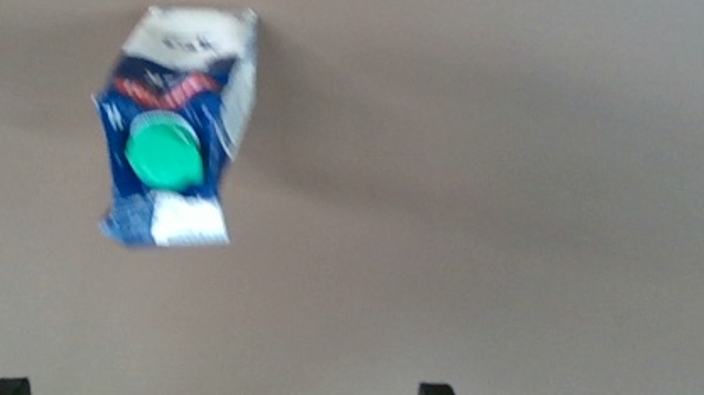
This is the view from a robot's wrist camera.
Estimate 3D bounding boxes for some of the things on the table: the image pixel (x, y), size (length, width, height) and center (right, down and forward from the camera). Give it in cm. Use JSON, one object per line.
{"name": "blue white snack bag", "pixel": [176, 105], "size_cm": [7.6, 7.5, 19.5], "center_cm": [-9.7, -5.7, 38.1]}

